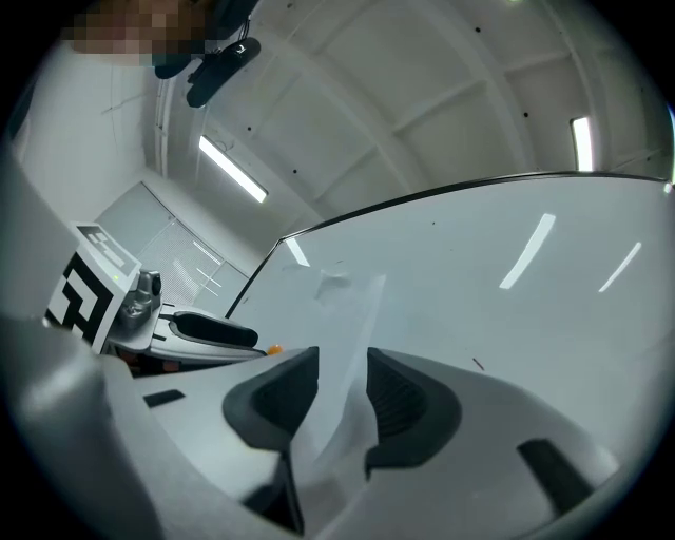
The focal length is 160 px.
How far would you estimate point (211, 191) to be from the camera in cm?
281.6

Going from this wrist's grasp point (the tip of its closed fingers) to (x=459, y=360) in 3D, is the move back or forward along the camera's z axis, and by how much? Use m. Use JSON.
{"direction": "back", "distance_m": 0.022}

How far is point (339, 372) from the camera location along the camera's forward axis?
12.0cm

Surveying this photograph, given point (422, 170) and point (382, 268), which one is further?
point (422, 170)

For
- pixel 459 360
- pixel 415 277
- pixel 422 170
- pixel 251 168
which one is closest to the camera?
pixel 459 360

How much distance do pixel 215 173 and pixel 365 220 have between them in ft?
12.47

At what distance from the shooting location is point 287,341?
175 mm

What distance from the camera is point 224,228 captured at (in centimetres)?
296.7

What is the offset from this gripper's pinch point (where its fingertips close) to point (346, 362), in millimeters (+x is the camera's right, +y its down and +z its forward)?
(13, 26, 18)

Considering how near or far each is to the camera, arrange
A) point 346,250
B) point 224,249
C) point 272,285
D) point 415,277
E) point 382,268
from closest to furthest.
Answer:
point 415,277 → point 382,268 → point 346,250 → point 272,285 → point 224,249

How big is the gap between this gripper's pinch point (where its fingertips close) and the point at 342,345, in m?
0.04

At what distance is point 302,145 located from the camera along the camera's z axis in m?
2.15

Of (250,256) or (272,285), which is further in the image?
(250,256)

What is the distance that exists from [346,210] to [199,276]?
2973 millimetres

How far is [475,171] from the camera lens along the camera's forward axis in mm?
1681

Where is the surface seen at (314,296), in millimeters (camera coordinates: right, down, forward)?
(-32, 37, 208)

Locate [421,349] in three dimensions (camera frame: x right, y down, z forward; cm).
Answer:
(6.1, 5.9, 10.3)

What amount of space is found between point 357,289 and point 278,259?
0.854ft

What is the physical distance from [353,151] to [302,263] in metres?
2.51

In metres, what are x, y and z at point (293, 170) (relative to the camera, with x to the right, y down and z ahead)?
(-0.805, -1.762, 2.513)

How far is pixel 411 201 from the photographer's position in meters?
0.25

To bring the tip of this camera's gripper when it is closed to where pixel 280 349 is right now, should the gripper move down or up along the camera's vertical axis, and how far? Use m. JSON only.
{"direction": "down", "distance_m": 0.040}

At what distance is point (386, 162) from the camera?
2.06 meters

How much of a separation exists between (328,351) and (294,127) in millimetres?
2989

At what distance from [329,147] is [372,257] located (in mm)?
2671

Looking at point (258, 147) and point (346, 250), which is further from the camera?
point (258, 147)

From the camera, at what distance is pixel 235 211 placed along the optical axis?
308.1cm
